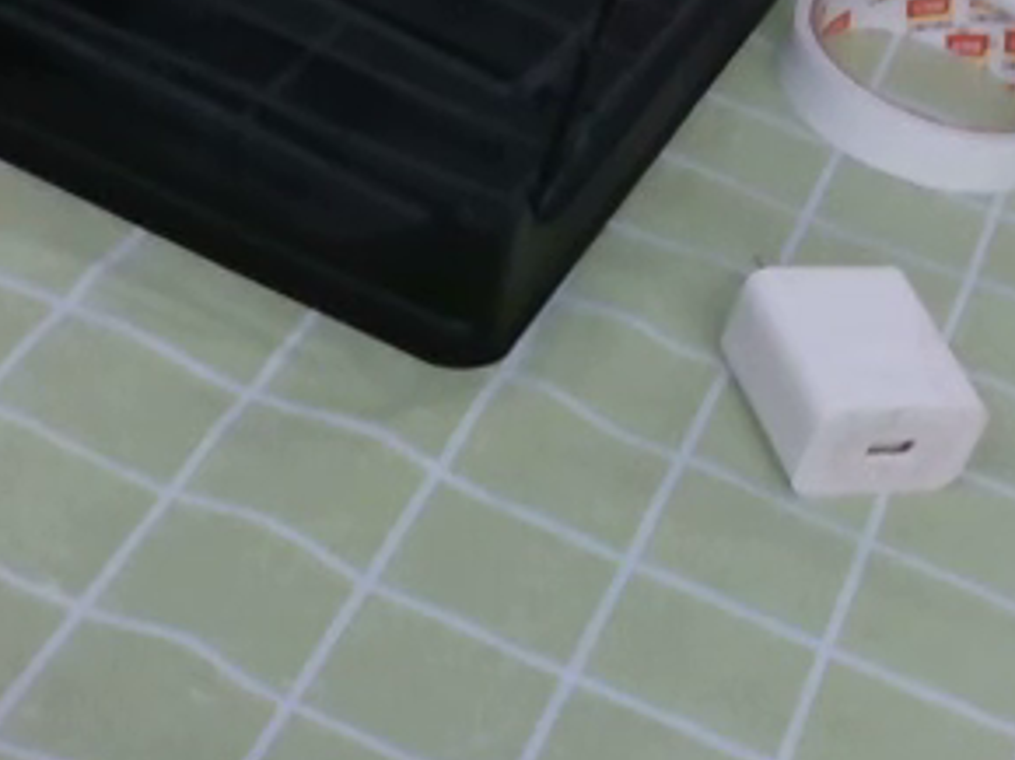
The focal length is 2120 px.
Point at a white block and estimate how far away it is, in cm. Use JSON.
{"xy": [862, 401], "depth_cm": 49.6}
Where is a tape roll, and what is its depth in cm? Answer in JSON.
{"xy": [908, 71], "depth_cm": 65.5}
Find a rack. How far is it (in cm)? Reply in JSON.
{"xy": [358, 1], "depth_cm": 59.2}
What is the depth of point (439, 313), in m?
0.504
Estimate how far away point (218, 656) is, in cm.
43.2
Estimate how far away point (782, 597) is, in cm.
48.4
